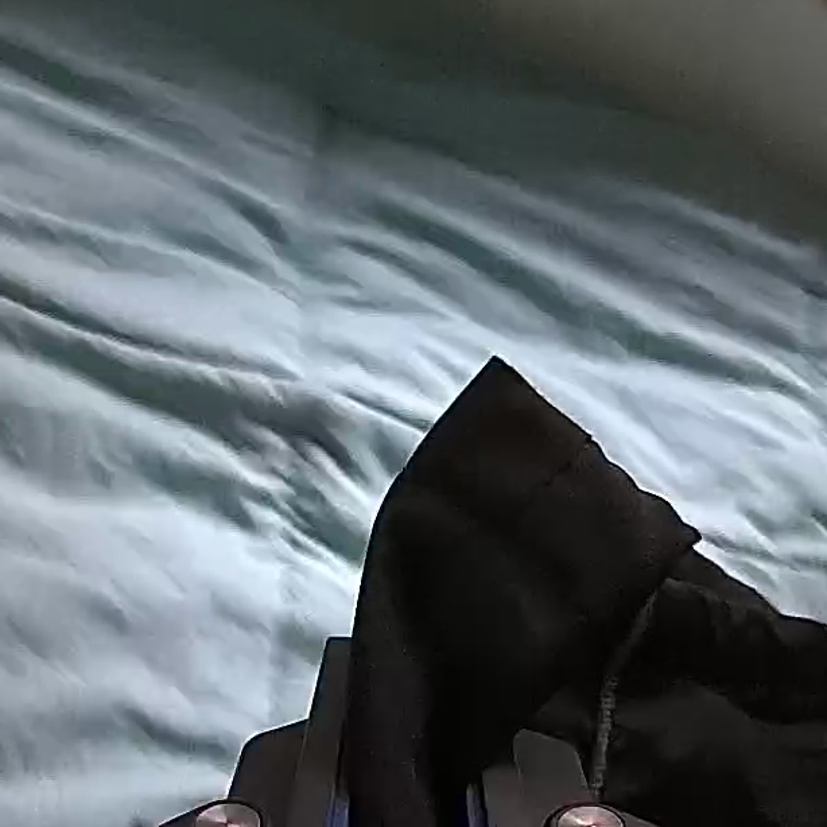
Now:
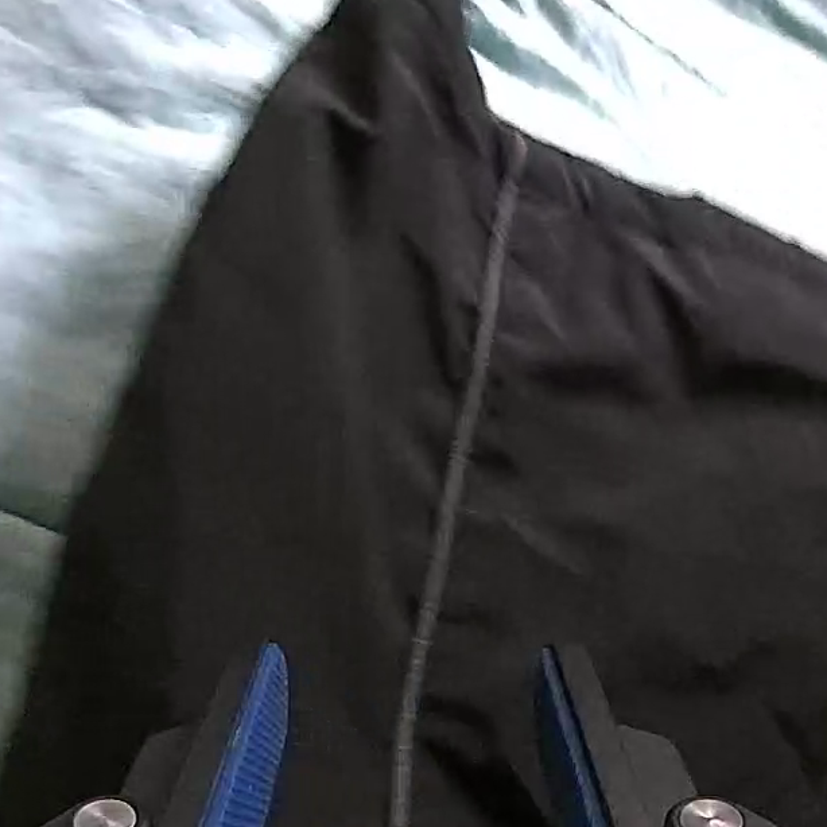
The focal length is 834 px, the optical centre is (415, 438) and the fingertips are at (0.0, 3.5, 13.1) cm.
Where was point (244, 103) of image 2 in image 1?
[103, 731]
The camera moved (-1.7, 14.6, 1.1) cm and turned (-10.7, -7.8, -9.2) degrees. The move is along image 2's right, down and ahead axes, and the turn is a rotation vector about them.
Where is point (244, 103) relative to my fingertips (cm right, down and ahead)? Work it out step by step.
Match in image 1: (103, 731)
Lens distortion: too large to triangulate
Depth by eye ≈ 26.3 cm
Right of the camera ≈ -5.8 cm
Down from the camera ≈ -11.4 cm
Offset = (right, down, depth) - fingertips = (-5.8, -11.4, 26.3) - (0.0, 3.5, 13.1) = (-5.8, -14.9, 13.2) cm
Is that point where the fingertips would close? no
